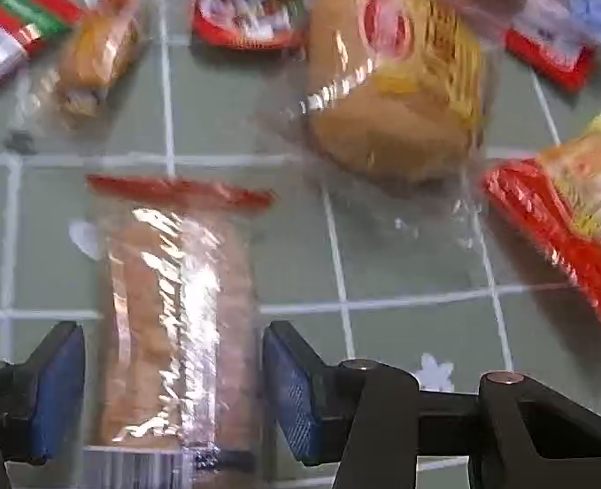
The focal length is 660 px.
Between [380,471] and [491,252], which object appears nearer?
[380,471]

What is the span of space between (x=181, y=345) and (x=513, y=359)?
4.44 inches

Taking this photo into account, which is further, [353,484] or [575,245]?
[575,245]

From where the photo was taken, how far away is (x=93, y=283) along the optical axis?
0.179 metres

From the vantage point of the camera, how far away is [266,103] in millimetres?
219

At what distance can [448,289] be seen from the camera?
0.203 metres

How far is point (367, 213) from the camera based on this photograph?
0.209 metres

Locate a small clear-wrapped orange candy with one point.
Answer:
(97, 52)

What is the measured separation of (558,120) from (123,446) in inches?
8.02

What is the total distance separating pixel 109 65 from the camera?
7.53 inches

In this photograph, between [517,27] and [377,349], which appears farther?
[517,27]

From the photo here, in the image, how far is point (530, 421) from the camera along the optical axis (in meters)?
0.090

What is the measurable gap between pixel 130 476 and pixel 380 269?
105 mm

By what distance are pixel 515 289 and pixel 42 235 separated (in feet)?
0.489

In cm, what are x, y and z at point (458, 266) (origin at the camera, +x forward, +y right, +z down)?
(20.8, 5.1, 0.8)

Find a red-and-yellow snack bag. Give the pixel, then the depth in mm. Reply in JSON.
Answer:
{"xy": [593, 221], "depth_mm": 205}

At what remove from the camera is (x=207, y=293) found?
144mm

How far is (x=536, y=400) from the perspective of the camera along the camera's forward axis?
3.61 inches

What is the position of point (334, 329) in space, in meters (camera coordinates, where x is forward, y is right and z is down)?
(0.190, 0.010, 0.024)
